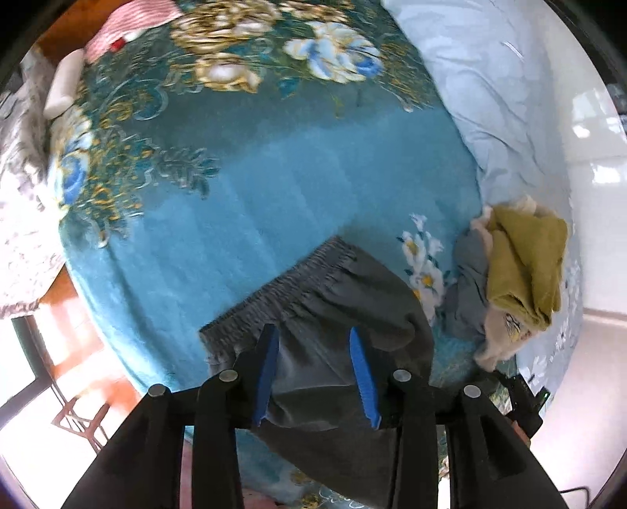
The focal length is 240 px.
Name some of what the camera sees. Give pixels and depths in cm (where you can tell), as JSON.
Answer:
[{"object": "teal floral blanket", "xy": [274, 176], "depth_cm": 30.5}, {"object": "elastic waistband", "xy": [274, 282], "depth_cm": 30.7}, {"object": "olive-green knit", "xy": [525, 259]}, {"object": "pale blue quilt", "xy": [490, 97]}]

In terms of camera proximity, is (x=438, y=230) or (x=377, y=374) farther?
(x=438, y=230)

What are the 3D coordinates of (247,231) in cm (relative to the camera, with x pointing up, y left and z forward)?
(4.6, 8.3, 29.8)

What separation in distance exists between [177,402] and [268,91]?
1.303 feet

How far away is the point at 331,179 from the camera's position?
32.8cm

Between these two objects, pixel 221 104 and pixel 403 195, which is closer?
pixel 221 104

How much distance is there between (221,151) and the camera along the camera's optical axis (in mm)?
283

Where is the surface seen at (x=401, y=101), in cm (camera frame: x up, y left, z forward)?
(32.0, -17.0, 35.7)

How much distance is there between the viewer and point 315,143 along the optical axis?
1.047ft

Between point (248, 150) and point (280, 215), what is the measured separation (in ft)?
0.342

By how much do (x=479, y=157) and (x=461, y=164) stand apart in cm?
5.3

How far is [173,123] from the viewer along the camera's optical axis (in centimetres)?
25.9

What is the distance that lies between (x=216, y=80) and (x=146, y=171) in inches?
7.16

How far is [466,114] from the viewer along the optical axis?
0.352m

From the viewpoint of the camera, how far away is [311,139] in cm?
31.7

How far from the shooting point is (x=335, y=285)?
0.307m

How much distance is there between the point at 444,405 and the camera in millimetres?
67

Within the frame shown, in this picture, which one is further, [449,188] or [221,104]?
[449,188]
